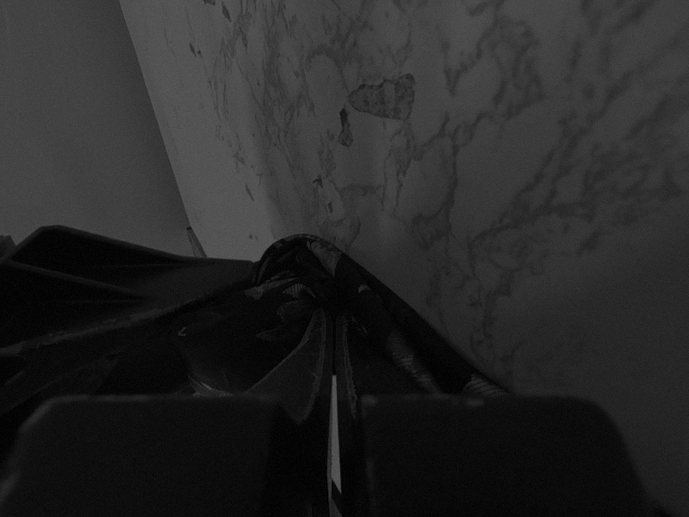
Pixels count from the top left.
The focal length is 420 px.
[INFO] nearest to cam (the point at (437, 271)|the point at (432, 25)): the point at (432, 25)
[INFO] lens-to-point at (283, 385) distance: 8.3 cm
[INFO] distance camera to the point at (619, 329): 6.2 cm
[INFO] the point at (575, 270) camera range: 6.6 cm
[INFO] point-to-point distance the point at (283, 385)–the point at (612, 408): 5.8 cm
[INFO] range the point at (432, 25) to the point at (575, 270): 4.9 cm
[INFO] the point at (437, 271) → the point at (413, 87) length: 4.1 cm
